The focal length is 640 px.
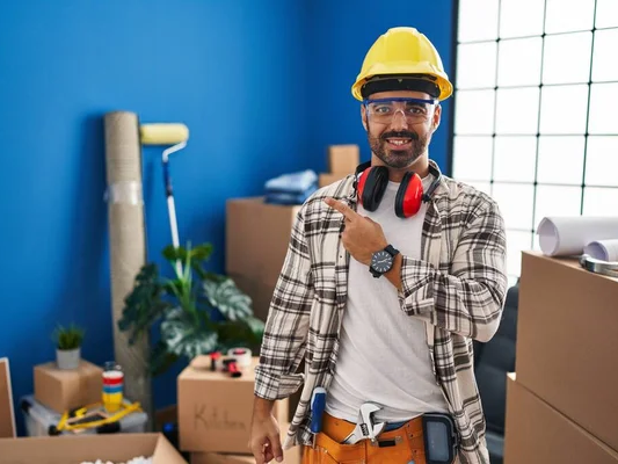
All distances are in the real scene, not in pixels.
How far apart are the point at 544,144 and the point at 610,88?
0.41m

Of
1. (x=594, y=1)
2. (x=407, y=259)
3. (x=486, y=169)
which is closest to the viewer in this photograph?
(x=407, y=259)

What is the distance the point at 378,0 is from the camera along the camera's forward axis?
3.61 meters

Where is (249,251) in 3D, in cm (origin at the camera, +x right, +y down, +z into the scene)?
(-32, 10, 347)

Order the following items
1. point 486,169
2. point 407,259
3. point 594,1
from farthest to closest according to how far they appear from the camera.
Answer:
1. point 486,169
2. point 594,1
3. point 407,259

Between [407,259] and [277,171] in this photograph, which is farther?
[277,171]

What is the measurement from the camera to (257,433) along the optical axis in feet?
5.26

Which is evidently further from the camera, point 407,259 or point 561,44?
point 561,44

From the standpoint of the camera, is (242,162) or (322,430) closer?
(322,430)

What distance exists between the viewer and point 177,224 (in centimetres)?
345

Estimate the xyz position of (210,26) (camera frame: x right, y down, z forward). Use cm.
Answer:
(-53, -110, 344)

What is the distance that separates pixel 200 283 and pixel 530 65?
2054mm

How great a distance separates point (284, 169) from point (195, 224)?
0.74 m

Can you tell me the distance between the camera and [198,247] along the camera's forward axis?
3.11m

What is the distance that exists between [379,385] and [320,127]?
9.06ft

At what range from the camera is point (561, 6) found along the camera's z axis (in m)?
3.05

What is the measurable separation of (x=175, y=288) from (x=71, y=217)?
0.59 meters

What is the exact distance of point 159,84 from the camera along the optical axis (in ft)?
10.7

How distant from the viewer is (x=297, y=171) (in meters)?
4.07

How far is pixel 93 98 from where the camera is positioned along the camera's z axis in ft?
9.92

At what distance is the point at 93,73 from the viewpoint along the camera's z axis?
3.01 m

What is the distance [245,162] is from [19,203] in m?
1.30

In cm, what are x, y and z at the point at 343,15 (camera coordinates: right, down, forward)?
(21, -128, 378)
